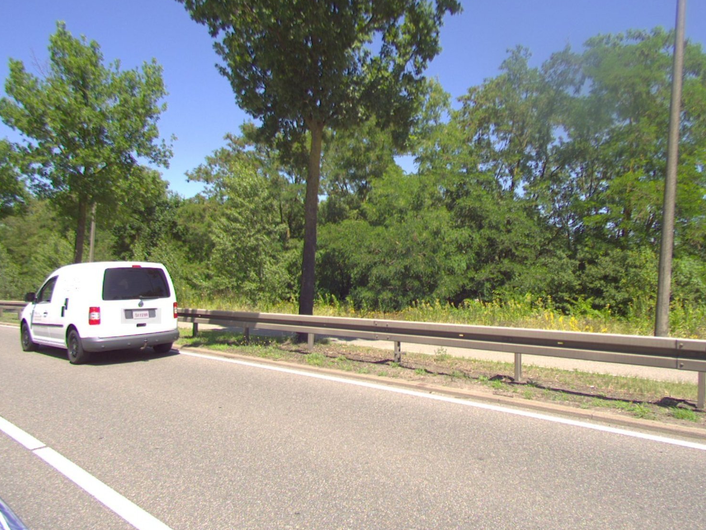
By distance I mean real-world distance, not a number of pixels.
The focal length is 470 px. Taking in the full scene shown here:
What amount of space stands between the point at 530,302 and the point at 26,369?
13.5 m

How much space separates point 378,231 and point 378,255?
4.13ft

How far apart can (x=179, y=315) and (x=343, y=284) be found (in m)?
22.0

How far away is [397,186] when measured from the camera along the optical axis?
22.0 metres

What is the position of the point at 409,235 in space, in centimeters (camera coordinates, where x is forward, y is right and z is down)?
(1912, 231, -115)

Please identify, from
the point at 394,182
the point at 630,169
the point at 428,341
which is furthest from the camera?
the point at 394,182

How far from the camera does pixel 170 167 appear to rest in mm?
17956

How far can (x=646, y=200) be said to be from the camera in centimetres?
1554

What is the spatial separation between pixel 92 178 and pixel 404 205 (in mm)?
11898

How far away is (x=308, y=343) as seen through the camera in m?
9.76

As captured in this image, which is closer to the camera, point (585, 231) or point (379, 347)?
point (379, 347)

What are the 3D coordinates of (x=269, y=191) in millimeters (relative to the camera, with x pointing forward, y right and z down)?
(28285, -4915, -4224)

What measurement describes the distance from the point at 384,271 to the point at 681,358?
528 inches

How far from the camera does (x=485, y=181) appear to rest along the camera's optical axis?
20823mm

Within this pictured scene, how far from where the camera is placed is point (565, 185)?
24.3 meters

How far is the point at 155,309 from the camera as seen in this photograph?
772 centimetres

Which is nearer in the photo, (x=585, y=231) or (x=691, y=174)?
(x=691, y=174)

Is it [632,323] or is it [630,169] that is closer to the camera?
[632,323]

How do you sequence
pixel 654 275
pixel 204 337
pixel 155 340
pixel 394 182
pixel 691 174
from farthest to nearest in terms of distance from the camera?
pixel 394 182
pixel 691 174
pixel 654 275
pixel 204 337
pixel 155 340

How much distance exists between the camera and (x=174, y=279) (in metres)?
8.84

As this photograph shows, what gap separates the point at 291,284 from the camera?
78.4 feet

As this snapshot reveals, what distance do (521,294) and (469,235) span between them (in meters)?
3.26

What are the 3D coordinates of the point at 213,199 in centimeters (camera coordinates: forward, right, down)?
(3683, -1063, -487)
